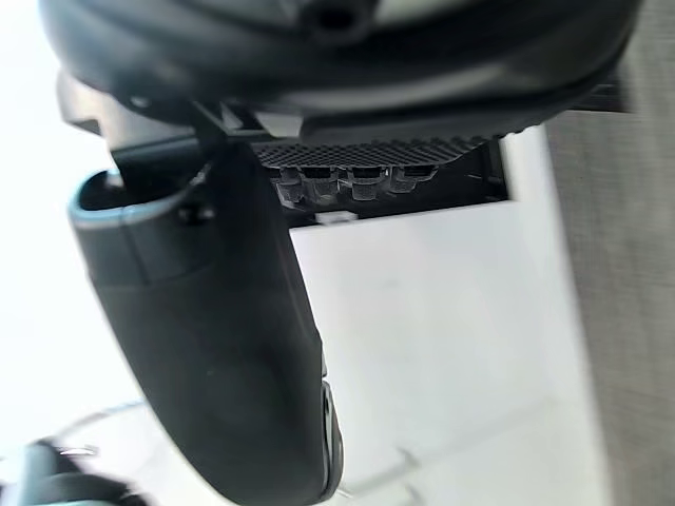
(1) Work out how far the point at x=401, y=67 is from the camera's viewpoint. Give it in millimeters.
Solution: 45 mm
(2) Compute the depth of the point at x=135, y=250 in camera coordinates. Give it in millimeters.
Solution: 45 mm
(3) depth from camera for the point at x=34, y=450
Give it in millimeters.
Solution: 205 mm
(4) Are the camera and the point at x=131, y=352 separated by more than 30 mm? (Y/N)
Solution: Y
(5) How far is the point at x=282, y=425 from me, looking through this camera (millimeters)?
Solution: 63 mm
